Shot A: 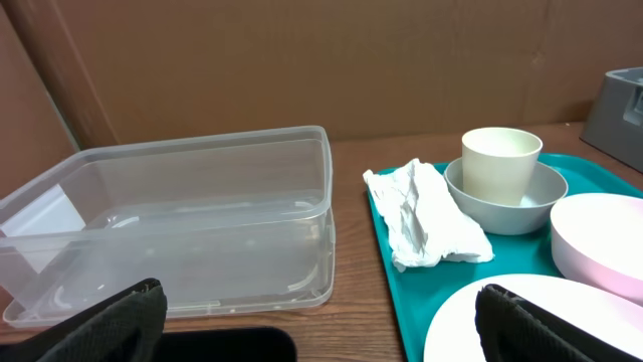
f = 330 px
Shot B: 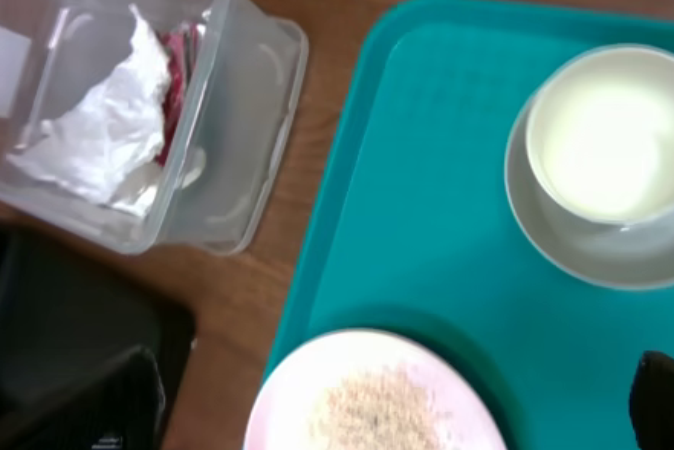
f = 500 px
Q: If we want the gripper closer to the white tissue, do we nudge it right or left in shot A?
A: right
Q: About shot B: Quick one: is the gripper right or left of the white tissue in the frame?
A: right
